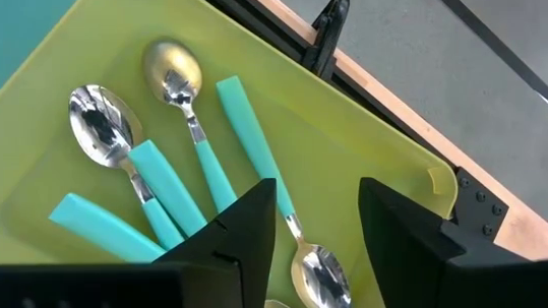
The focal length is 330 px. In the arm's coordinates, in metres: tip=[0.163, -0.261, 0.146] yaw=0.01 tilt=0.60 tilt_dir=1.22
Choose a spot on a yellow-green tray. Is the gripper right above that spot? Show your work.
Yellow-green tray: pixel (72, 50)
Spot straight below the gripper: (263, 203)
Offset right in the picture: about -0.120 m
Offset up in the picture: about 0.085 m
Picture right, in the arm's axes = (cos(yaw), sin(yaw)) = (cos(0.01), sin(0.01)) = (1.000, 0.010)
Picture up, in the arm's axes = (-sin(yaw), cos(yaw)) = (-0.010, 1.000)
Move = offset right * picture right + offset up * picture up = -0.120 * (1.000, 0.010) + 0.085 * (-0.010, 1.000) = (-0.121, 0.084) m
Goal = tip + move = (0.163, -0.261) + (-0.121, 0.084) = (0.042, -0.177) m
Length of the move = sqrt((-0.121)^2 + 0.084^2) = 0.147 m
Lined up (within 0.02 m)? 0.147 >= 0.02, so no
